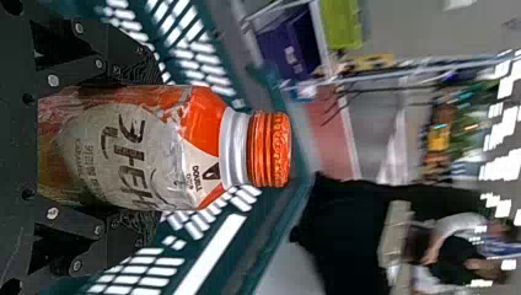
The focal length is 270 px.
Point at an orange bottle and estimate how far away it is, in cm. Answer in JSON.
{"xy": [150, 145], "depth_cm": 12.2}
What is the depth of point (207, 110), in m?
0.129
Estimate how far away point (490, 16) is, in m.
1.464
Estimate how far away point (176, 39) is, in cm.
30.5
